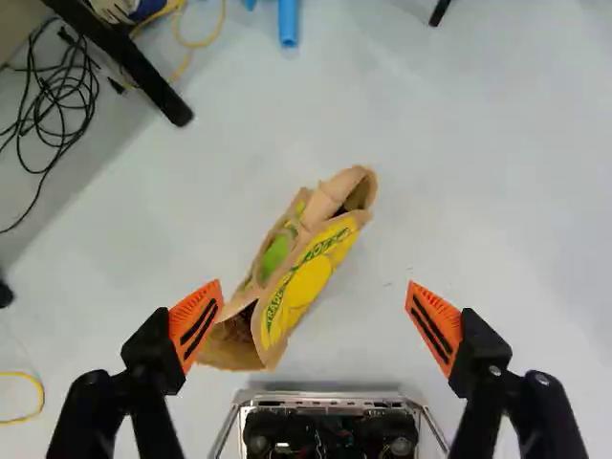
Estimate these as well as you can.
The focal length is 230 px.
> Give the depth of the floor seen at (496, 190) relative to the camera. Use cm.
71.4 cm.
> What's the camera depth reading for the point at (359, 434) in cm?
61.5 cm.
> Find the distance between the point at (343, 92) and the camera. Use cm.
70.2 cm.
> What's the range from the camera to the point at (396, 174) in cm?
71.3 cm.
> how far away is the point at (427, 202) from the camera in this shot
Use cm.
71.7 cm.
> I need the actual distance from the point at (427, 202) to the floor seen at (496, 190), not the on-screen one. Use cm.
22.2 cm.
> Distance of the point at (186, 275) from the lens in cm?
73.3 cm.
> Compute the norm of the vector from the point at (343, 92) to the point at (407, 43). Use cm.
25.1 cm.
